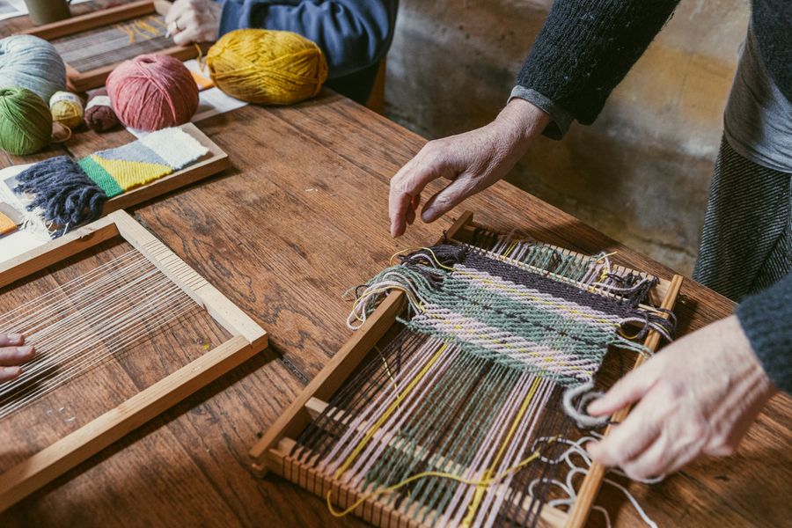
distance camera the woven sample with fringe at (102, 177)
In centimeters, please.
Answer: 91.6 cm
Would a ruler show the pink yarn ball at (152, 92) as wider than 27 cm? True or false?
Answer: false
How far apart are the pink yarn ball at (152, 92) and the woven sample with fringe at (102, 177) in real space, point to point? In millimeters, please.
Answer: 144 mm
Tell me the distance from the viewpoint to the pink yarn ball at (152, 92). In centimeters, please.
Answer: 99.7 cm
